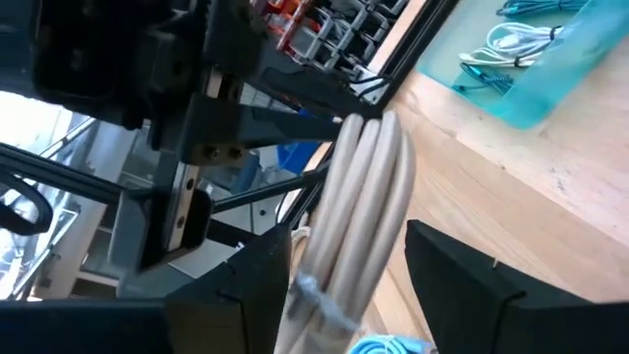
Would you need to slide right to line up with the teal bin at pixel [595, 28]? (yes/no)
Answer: Yes.
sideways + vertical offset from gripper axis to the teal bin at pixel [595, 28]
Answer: Right: 238 mm / up: 84 mm.
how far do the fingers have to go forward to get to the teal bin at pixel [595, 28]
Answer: 214 mm.
